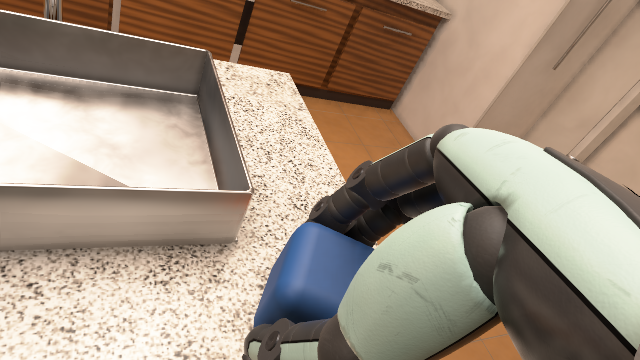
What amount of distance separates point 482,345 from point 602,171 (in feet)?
5.317

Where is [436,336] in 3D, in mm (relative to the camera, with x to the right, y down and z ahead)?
(22, 29, 77)

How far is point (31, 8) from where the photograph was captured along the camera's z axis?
2.215 m

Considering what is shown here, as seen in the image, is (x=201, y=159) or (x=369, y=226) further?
(x=201, y=159)

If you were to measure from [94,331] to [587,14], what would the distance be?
2.965 meters

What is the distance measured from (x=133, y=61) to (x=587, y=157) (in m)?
3.055

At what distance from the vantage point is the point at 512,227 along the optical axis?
0.070 m

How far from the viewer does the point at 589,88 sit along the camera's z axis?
9.120ft

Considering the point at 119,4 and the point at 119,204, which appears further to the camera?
the point at 119,4

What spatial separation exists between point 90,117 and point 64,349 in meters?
0.472

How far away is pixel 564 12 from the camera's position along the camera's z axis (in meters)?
2.414

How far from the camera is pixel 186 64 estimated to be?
95.1 centimetres

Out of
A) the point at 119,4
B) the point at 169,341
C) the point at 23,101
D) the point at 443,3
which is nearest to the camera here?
the point at 169,341

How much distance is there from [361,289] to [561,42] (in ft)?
9.981

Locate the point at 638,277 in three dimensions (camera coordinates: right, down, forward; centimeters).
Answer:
(4.0, 1.2, 5.2)

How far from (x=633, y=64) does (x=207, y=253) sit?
115.87 inches

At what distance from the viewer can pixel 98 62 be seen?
2.897 feet

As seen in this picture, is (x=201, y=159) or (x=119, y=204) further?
(x=201, y=159)

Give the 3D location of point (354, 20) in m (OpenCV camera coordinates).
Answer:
(0.245, -1.131, 2.944)

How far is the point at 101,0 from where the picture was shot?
2.298 metres

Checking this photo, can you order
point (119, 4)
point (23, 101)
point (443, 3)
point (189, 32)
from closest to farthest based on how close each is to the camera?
point (23, 101) → point (119, 4) → point (189, 32) → point (443, 3)

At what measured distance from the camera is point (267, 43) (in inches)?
110.56

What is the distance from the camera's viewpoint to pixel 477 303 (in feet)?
0.239
